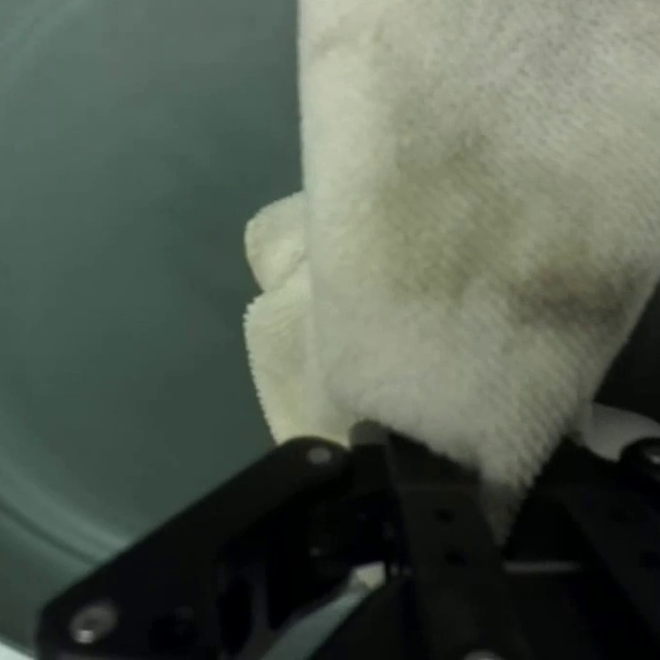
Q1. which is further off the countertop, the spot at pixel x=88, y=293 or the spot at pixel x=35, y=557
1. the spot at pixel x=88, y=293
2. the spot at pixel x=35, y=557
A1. 2. the spot at pixel x=35, y=557

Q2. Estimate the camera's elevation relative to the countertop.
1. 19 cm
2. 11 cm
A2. 1. 19 cm

